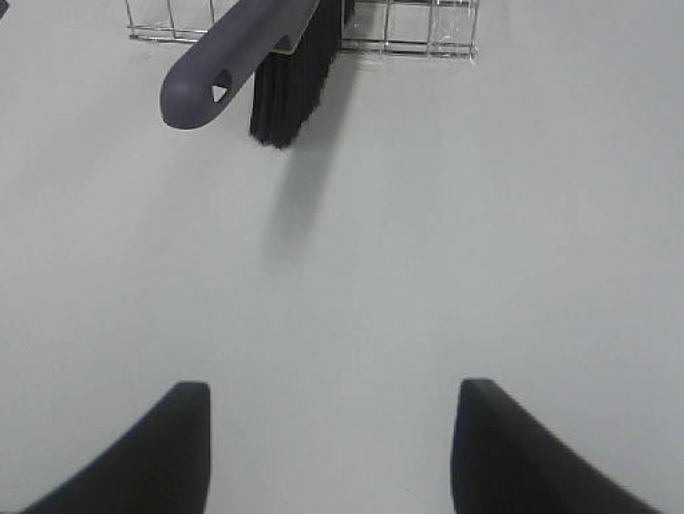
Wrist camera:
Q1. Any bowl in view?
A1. No

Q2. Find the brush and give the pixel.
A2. 257,36

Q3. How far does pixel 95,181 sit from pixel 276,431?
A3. 23.5 centimetres

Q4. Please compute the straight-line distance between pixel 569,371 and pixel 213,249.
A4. 23.3 centimetres

